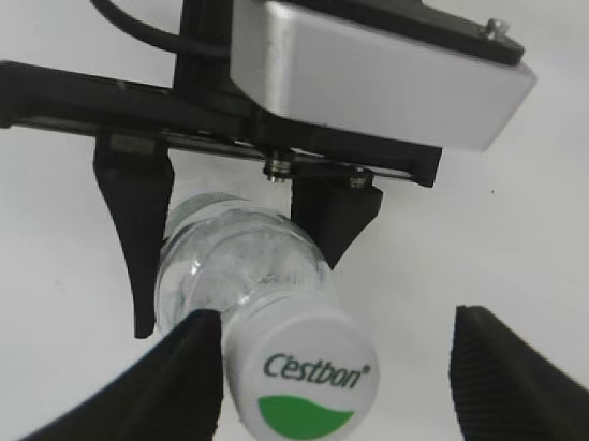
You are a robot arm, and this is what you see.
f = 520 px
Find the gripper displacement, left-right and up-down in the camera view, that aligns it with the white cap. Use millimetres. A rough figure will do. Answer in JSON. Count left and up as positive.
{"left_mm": 10, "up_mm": -11}
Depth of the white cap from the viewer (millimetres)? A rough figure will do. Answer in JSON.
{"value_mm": 134}
